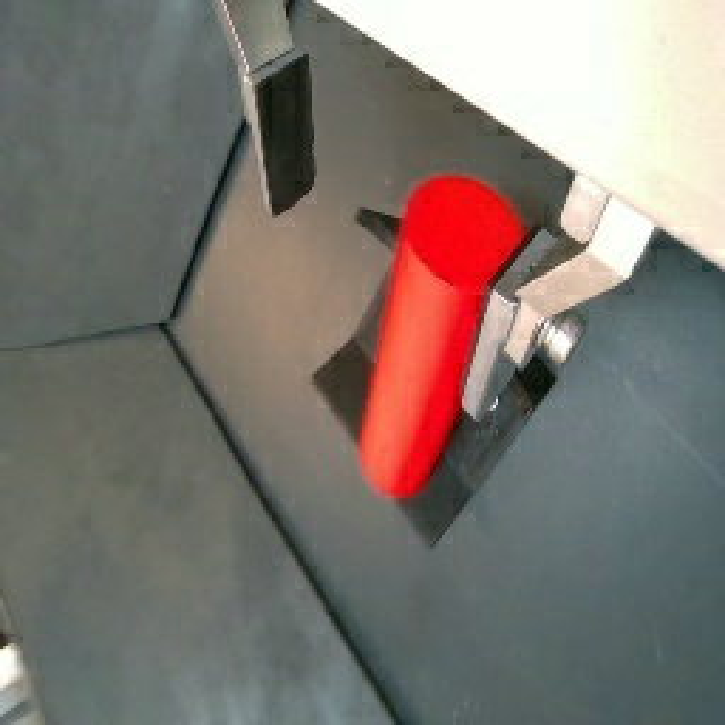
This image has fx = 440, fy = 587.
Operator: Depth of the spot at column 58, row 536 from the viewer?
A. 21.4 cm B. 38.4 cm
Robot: B. 38.4 cm
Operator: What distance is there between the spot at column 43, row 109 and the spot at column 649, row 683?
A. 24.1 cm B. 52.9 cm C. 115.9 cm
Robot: B. 52.9 cm
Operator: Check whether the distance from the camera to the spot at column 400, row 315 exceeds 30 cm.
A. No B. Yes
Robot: A. No
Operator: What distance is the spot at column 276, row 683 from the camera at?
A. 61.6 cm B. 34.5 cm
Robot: B. 34.5 cm
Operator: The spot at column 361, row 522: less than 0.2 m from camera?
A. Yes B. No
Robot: B. No
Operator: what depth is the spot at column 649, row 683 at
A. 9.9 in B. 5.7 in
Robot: A. 9.9 in
